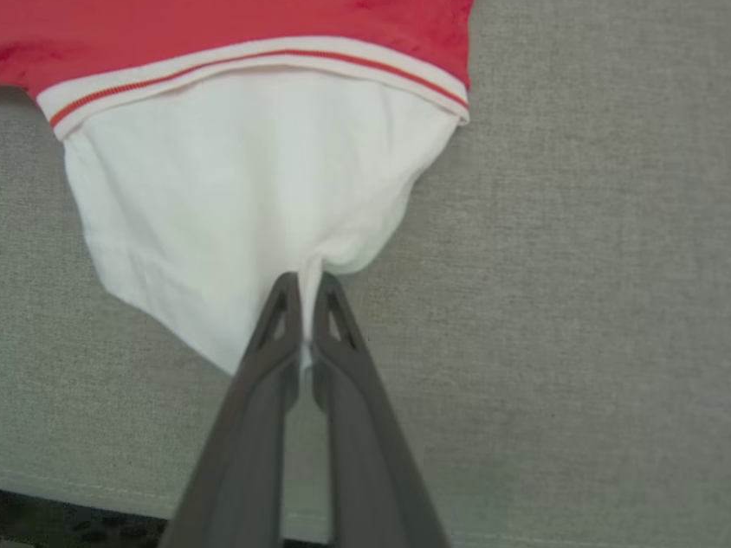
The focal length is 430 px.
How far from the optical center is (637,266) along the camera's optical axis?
0.567 ft

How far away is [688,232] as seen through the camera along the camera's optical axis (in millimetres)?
174

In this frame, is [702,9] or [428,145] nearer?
[428,145]

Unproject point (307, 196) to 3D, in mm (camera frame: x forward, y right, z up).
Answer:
(133, -18, 25)

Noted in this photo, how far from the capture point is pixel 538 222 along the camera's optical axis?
6.75 inches

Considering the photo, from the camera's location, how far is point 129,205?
0.13m

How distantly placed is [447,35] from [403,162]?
0.06 meters

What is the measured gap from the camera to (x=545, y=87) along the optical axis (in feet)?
0.58

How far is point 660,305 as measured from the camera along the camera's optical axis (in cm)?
17.2

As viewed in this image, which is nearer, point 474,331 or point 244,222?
point 244,222

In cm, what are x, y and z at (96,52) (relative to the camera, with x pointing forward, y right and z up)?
(14.6, -10.2, 8.5)

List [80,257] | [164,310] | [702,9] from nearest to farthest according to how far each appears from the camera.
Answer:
[164,310], [80,257], [702,9]

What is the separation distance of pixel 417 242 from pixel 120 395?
0.14 m

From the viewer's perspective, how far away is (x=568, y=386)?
170 millimetres

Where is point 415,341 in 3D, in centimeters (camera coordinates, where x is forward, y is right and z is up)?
(16.7, 1.9, -2.6)

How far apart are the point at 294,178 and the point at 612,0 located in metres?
0.16

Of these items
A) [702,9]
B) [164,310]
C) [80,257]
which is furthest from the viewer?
[702,9]

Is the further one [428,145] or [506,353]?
[506,353]

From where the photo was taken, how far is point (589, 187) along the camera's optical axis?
173 mm

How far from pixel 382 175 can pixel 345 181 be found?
0.01 metres

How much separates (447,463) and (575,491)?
0.158 ft

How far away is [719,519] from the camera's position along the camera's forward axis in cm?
17.1

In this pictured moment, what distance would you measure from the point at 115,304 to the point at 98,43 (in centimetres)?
10.3
